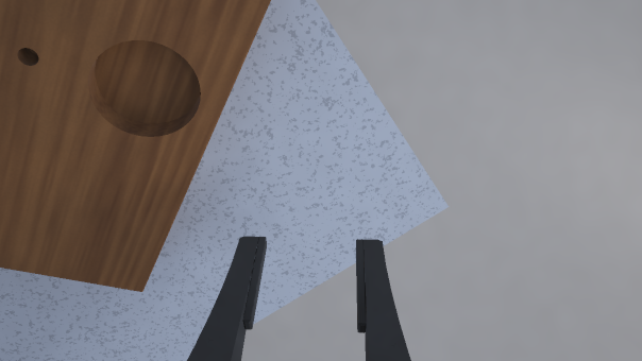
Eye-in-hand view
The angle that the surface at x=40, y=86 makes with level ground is 0°.
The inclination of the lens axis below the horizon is 53°.
